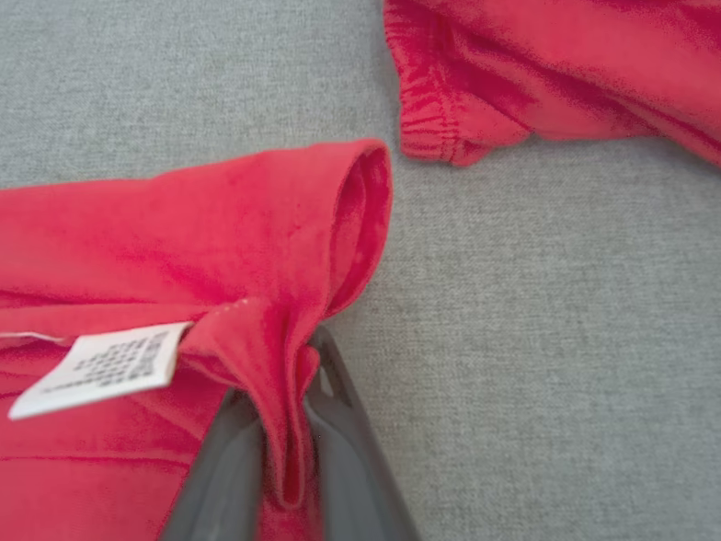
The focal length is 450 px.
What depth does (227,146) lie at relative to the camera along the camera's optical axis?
0.489 feet

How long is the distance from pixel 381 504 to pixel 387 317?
0.236 ft

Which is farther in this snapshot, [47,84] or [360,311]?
[47,84]

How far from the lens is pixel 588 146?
0.511 feet

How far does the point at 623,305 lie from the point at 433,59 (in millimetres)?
89

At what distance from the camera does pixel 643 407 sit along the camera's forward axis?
0.416ft

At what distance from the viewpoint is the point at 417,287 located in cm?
13.4

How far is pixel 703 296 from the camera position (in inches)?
5.50

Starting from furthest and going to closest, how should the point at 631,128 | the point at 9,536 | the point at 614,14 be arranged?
1. the point at 631,128
2. the point at 614,14
3. the point at 9,536

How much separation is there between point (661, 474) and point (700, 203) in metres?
0.084

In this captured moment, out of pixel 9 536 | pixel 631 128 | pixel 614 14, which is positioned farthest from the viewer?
pixel 631 128

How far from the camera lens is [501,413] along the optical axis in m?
0.123

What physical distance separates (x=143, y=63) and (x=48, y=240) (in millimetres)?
85

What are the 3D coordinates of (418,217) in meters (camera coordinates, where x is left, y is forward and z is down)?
(-0.017, 0.142, -0.016)

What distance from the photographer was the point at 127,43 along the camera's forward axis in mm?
169

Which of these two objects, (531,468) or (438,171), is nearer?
(531,468)

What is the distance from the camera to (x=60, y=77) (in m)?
0.161

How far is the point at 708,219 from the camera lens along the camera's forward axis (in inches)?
5.89

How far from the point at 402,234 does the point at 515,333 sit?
4.3 cm

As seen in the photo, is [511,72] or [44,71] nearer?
[511,72]

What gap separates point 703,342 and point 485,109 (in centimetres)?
9.0

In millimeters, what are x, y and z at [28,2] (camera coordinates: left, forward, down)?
(145, 182, -119)

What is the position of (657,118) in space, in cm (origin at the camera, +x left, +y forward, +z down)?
(-8.3, 13.8, -4.3)
